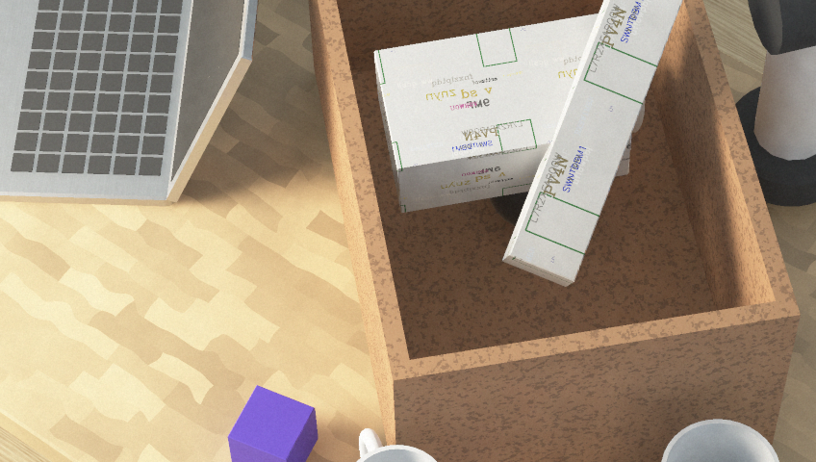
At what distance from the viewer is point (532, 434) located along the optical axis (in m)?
1.609

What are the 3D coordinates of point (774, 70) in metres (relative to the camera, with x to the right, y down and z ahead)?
(0.254, -0.111, 1.703)

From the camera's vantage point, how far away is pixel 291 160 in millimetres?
1822

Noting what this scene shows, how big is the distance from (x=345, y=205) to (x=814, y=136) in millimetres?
339

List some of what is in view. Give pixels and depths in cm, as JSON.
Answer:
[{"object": "cube", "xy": [273, 429], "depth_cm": 164.5}]

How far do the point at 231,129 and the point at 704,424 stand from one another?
18.19 inches

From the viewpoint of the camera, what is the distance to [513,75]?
5.393ft

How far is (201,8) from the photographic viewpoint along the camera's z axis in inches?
72.33

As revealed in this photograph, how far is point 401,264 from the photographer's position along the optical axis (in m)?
1.765

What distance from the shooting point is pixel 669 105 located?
1.790m

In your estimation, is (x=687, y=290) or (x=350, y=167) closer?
(x=350, y=167)

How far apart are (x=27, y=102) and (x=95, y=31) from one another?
0.270 feet

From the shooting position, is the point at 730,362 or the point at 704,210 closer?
the point at 730,362

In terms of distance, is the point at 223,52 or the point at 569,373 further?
the point at 223,52

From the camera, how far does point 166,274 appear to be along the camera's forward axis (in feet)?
5.799

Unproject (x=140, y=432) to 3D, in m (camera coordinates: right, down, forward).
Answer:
(-0.185, 0.140, 1.696)

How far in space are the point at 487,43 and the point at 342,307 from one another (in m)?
0.227

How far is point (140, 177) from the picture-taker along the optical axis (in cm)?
180.1
